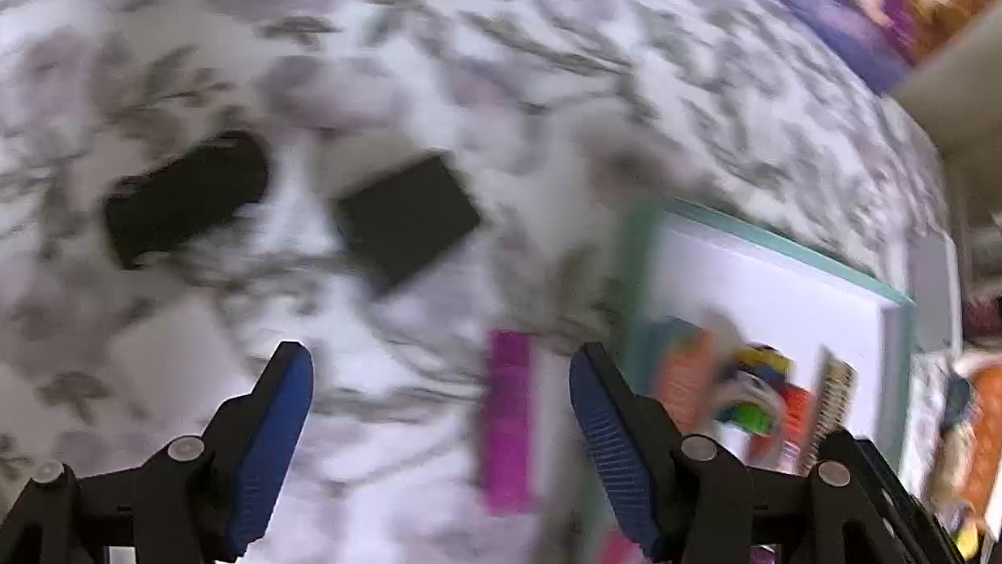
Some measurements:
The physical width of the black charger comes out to 51 mm.
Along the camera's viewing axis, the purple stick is 189 mm out.
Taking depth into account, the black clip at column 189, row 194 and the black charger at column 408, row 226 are 83 mm apart.
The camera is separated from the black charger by 181 mm.
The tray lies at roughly 193 mm from the camera.
